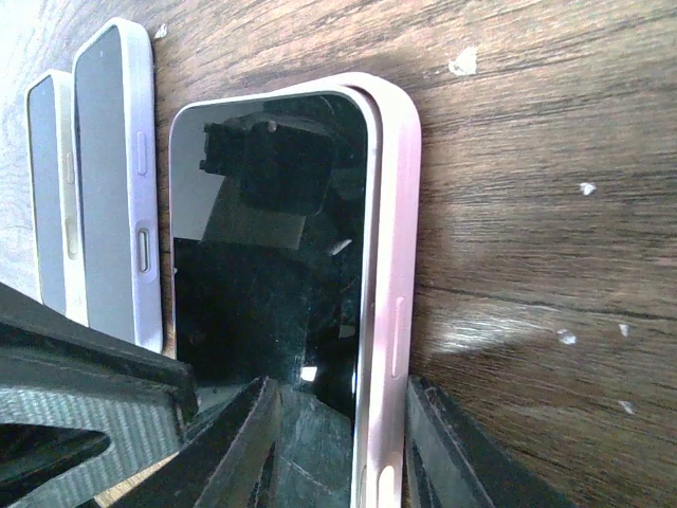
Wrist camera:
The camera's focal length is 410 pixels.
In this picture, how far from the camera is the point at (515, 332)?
About 0.081 meters
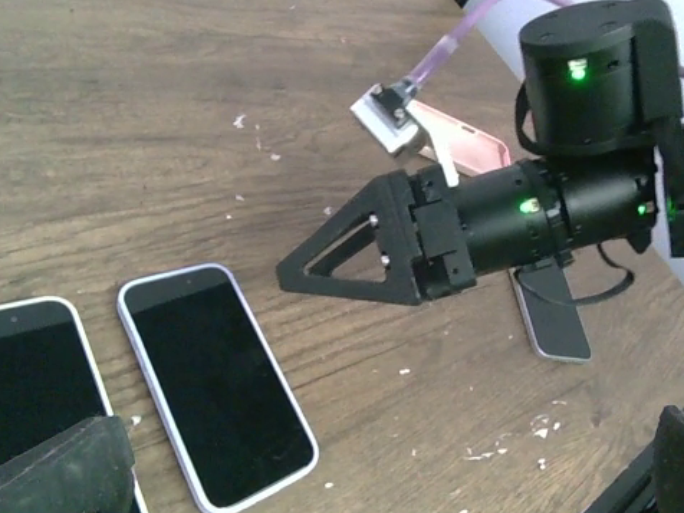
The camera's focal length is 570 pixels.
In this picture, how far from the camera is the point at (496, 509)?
About 0.390 meters
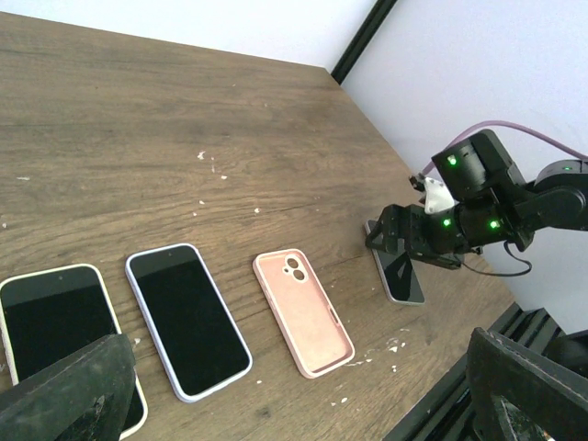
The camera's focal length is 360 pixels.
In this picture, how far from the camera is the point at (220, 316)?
About 0.358 meters
